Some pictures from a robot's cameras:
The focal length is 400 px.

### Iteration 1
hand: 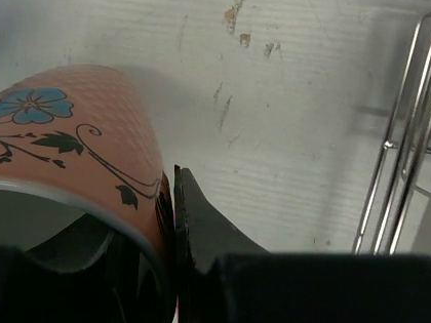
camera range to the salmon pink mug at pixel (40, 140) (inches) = 3.6
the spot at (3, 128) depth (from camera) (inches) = 3.7

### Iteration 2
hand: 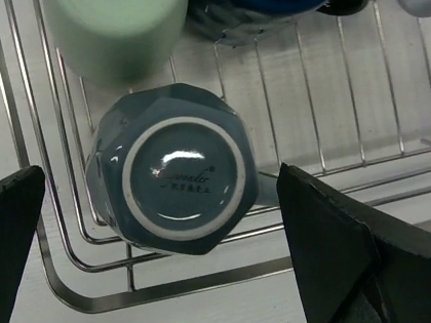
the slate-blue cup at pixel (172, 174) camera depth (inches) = 5.8
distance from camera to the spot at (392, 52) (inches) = 12.3
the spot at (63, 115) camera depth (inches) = 10.5

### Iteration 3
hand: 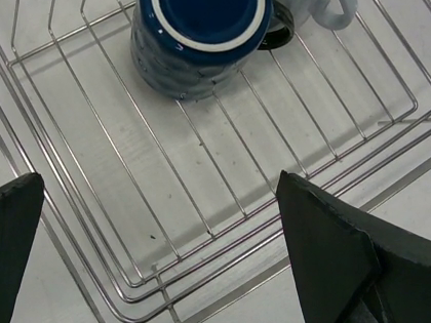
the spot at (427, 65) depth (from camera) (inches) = 15.1

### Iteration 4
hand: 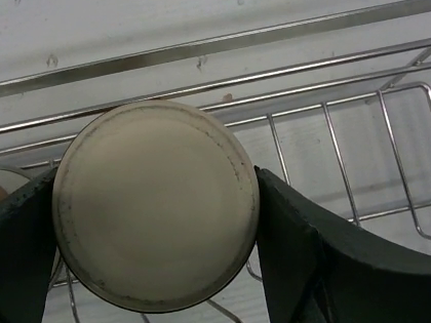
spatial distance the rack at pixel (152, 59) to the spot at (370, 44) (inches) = 6.5
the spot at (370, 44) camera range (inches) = 9.6
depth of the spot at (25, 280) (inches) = 4.3
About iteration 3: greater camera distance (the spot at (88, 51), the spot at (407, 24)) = spot at (407, 24)
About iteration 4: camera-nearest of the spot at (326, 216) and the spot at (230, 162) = spot at (326, 216)

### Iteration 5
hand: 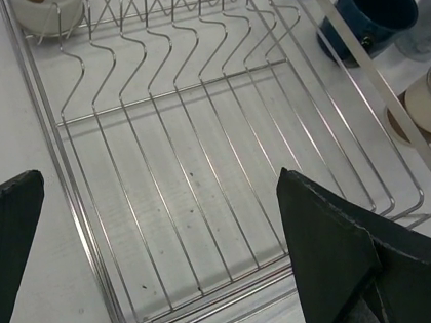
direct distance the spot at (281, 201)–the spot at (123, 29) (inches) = 14.7
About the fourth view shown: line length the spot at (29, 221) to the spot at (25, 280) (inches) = 0.6
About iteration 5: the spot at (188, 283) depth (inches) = 14.8
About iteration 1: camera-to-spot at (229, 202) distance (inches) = 9.3
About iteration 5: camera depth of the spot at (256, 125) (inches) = 18.0
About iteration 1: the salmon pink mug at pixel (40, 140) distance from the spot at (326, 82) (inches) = 6.4
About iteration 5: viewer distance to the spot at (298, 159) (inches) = 18.0
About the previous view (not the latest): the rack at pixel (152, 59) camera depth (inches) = 5.1
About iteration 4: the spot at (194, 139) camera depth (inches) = 4.8
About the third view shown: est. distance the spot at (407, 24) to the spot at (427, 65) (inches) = 1.7
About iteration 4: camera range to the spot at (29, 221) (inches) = 4.4
